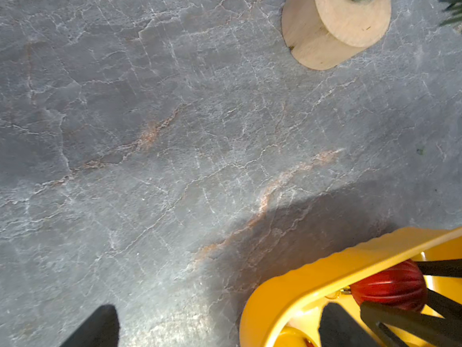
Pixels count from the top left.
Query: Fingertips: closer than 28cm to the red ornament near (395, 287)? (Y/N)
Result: Y
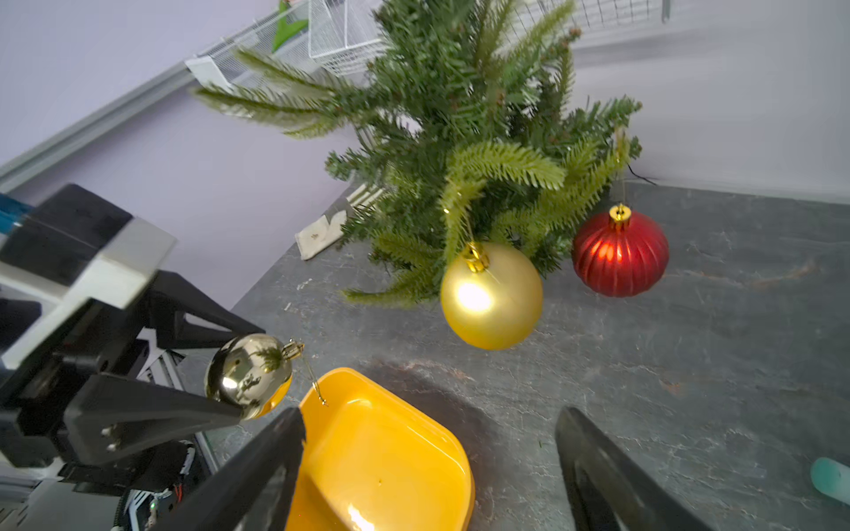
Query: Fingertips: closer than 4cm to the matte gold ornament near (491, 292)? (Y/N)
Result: N
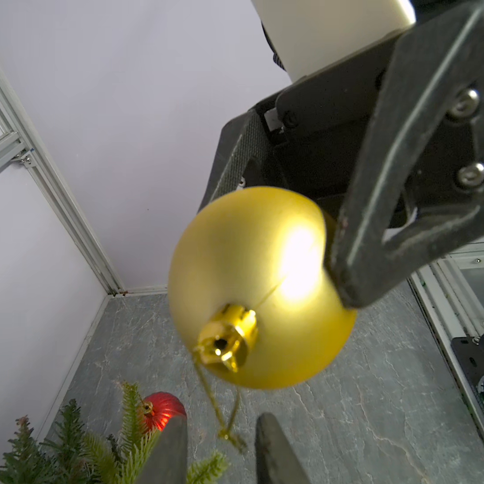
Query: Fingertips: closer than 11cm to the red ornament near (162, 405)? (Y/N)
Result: N
